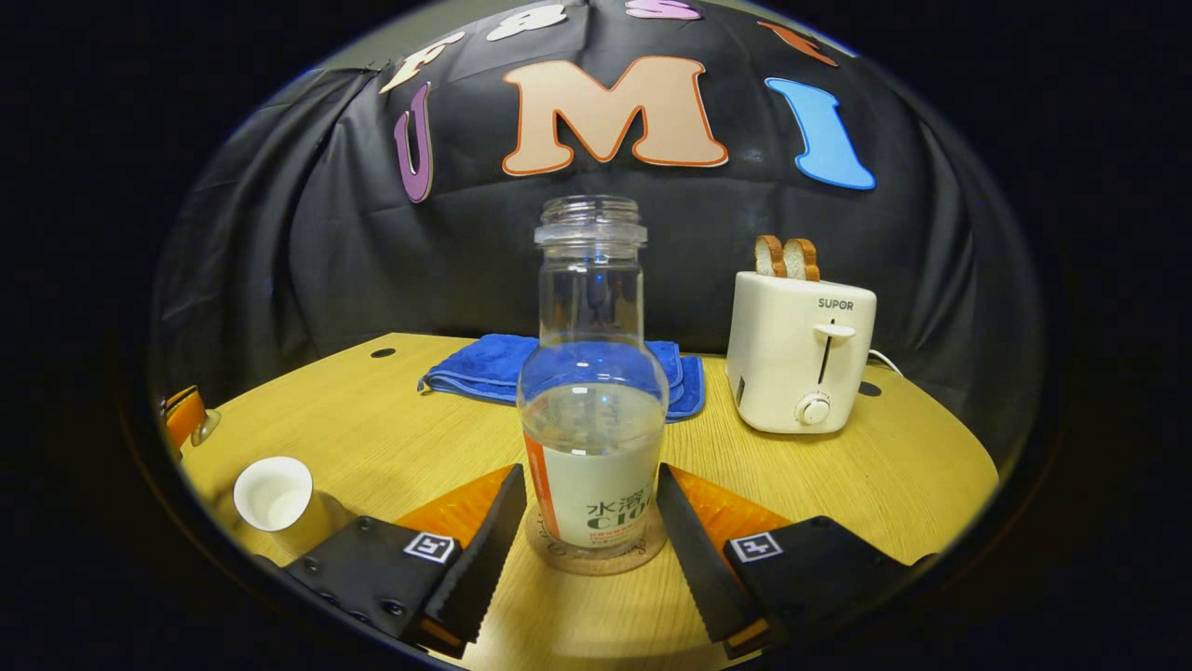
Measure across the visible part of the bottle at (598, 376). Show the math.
Actual size ≈ 5.1 cm
Edge pixels: (520, 376), (665, 376)
Size in the image = 665 − 520 = 145 px
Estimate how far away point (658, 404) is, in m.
0.102
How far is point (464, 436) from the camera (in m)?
0.260
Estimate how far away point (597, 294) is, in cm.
9.3
